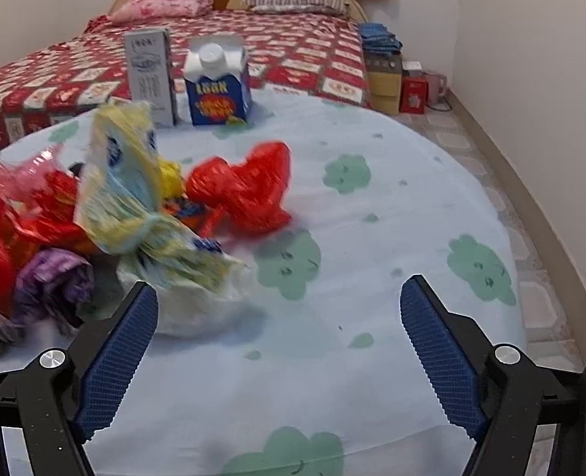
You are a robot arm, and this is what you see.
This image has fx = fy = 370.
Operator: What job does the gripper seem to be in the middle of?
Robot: Picking up crumpled wrappers
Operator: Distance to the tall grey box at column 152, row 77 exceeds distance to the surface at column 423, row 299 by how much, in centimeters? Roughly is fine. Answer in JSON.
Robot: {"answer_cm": 30}
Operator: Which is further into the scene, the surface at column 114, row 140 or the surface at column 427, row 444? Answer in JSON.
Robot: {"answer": "surface at column 114, row 140"}
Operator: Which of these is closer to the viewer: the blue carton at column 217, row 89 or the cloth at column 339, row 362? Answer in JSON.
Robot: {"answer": "cloth"}
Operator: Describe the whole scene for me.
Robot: An open gripper reaches over a pale table surface with a green flower pattern. A pile of crumpled, colourful wrappers or cloths lies on the left, with two upright cartons behind it. In the background there is a red and white patterned cover, a few stacked items and a tiled floor beside a plain wall.
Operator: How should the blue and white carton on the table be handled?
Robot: Grip it gently by its sides and keep it upright, so that it isn't crushed or spilled.
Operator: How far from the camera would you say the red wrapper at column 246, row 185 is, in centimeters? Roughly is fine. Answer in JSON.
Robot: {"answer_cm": 24}
